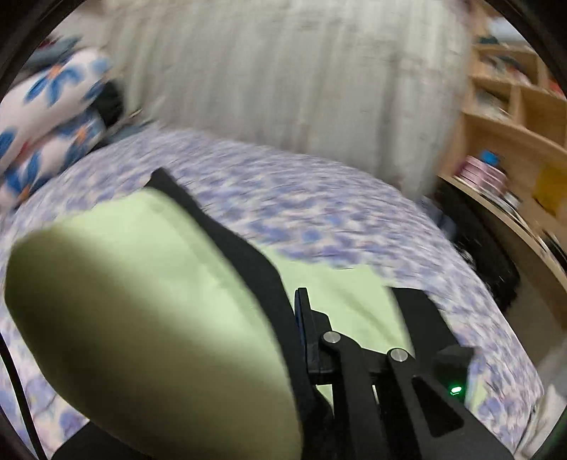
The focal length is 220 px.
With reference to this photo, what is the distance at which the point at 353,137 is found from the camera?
1196 mm

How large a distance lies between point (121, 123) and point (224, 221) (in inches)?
44.15

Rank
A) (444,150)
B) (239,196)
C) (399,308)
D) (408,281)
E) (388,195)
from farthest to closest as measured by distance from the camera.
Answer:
(444,150) > (388,195) > (239,196) > (408,281) > (399,308)

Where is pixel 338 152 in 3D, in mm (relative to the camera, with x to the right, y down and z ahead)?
(353, -547, 1263)

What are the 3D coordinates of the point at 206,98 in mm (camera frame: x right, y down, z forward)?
(-451, -836, 1041)

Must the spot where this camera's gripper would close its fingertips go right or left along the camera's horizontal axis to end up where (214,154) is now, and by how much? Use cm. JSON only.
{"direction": "left", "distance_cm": 26.7}

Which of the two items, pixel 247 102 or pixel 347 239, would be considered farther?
pixel 247 102

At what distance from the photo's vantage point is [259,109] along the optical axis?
110.6cm

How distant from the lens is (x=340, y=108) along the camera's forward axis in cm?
109.0

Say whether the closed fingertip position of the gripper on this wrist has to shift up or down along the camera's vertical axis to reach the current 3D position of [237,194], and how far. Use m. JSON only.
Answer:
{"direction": "up", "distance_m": 0.148}

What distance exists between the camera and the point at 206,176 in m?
0.580

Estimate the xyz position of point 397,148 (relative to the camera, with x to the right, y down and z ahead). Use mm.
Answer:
(701, -557, 1114)

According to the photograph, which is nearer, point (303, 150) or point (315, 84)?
point (315, 84)

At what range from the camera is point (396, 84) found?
3.004ft

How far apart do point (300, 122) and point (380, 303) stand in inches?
46.10

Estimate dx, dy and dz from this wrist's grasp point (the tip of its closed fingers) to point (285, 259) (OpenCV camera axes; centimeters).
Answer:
(0.5, -0.1, 24.4)

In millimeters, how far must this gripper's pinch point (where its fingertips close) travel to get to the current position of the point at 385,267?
403

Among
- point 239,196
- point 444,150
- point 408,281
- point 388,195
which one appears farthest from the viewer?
point 444,150

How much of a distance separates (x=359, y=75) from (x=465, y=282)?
3.898 feet

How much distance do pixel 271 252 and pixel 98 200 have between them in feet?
1.395

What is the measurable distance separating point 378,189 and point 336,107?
566 mm

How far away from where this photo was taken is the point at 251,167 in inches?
28.70

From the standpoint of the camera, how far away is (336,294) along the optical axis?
1.030 feet

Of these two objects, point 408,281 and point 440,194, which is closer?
point 408,281

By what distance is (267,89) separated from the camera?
3.388 ft

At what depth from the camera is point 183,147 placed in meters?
0.770

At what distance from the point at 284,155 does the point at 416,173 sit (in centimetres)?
83.6
